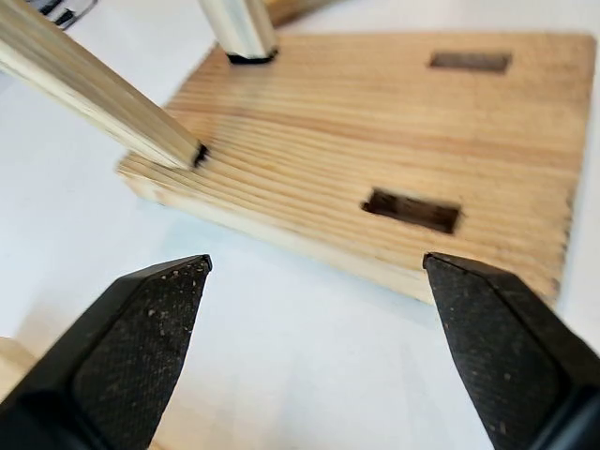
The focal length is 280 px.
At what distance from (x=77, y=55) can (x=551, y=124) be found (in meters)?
0.214

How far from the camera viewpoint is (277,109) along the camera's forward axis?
7.60 inches

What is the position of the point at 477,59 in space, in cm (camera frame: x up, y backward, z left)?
(10.6, -16.4, -9.8)

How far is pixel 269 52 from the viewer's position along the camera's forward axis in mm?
214

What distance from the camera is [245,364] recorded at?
14.5 cm

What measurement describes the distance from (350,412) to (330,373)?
0.017 meters

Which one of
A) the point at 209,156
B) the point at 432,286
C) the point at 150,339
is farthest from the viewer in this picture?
the point at 209,156

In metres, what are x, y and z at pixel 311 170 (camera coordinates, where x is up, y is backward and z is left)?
(0.041, -0.161, -0.002)

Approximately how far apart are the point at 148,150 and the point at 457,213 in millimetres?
167

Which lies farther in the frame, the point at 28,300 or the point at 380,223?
the point at 28,300

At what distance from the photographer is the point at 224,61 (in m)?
0.234

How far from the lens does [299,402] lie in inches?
5.11

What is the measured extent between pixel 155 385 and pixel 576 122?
19.4cm

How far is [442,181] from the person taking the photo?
0.439 feet

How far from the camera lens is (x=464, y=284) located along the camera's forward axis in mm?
74

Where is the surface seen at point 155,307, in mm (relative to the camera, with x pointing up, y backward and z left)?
(-15, -68, 37)

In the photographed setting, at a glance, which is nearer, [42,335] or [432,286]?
[432,286]

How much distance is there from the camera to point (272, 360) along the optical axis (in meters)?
0.142

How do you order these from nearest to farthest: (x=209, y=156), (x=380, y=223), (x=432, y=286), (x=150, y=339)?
(x=150, y=339) → (x=432, y=286) → (x=380, y=223) → (x=209, y=156)

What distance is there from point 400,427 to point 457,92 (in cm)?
16.9

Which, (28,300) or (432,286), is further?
(28,300)

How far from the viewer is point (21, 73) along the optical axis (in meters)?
0.115

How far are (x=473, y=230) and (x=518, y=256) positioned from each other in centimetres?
1.8
